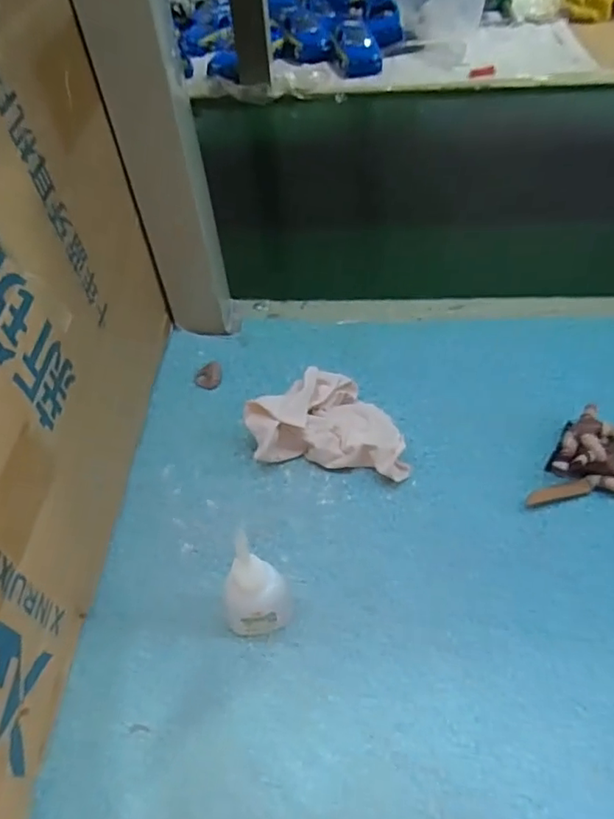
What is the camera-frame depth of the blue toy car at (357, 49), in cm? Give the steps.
Edge pixels: (356, 20), (356, 78)
Real size across the line of sight ~ 7.8 cm
Size in the image = 78 - 20 = 58 px
Focal length ~ 560 px
Depth = focal length * real size / size in the image = 560 * 7.8 / 58 = 75.3 cm
